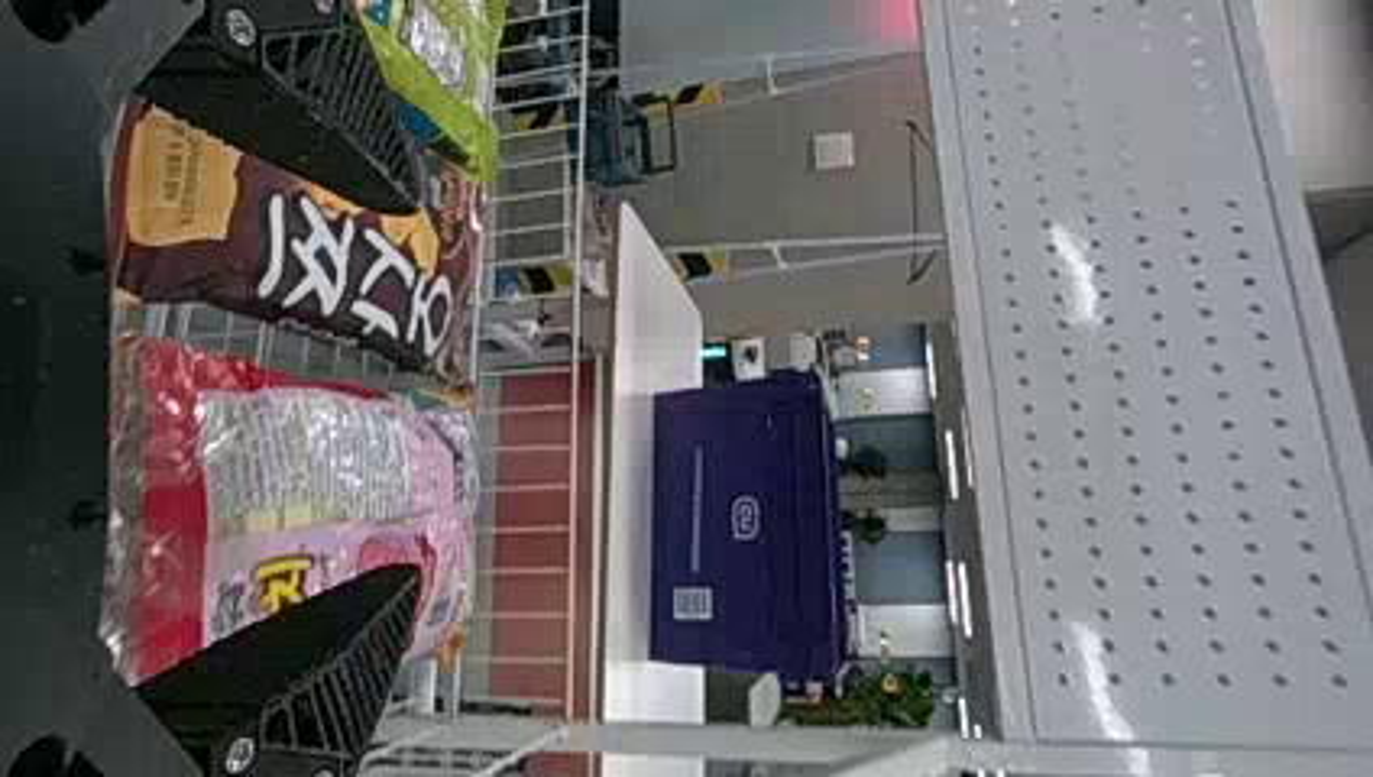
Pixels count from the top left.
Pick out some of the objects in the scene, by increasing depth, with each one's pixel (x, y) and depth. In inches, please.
- white perforated metal panel: [1173, 471], 14.8 in
- green snack bag: [438, 56], 16.8 in
- dark blue box: [746, 477], 50.2 in
- green plant: [885, 697], 314.3 in

